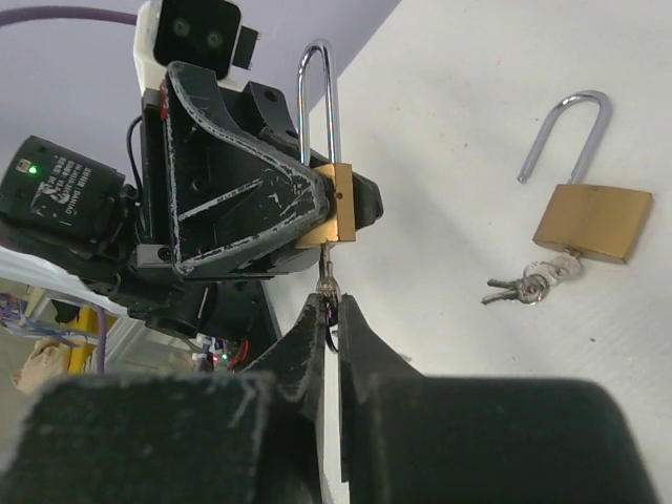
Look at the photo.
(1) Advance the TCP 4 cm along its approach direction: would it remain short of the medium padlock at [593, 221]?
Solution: yes
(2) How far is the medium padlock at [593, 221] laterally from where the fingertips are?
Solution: 16.1 cm right
